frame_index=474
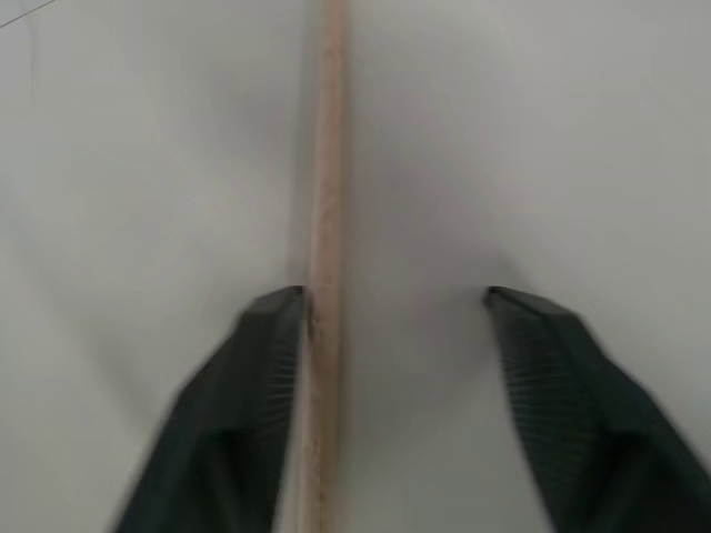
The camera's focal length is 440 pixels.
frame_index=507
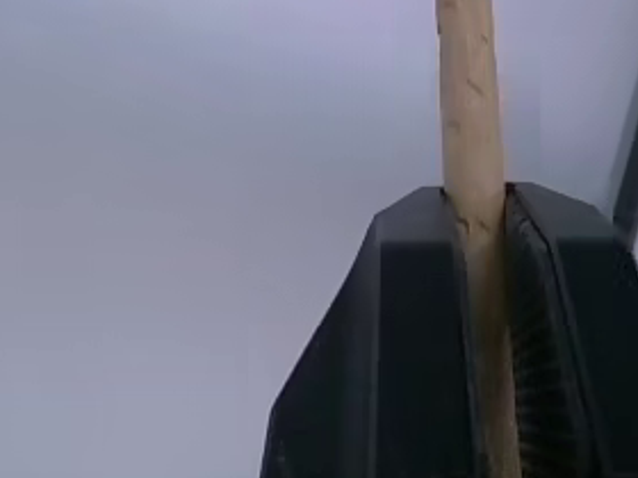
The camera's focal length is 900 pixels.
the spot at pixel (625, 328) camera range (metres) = 0.070
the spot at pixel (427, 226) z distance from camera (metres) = 0.084
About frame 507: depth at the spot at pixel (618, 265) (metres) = 0.075
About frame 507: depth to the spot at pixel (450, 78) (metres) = 0.097
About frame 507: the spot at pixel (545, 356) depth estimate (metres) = 0.073
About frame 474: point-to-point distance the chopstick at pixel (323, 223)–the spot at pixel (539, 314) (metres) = 0.049
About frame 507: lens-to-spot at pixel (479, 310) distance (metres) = 0.090
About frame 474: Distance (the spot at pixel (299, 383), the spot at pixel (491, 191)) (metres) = 0.059
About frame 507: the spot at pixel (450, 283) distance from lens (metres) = 0.074
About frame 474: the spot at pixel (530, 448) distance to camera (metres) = 0.075
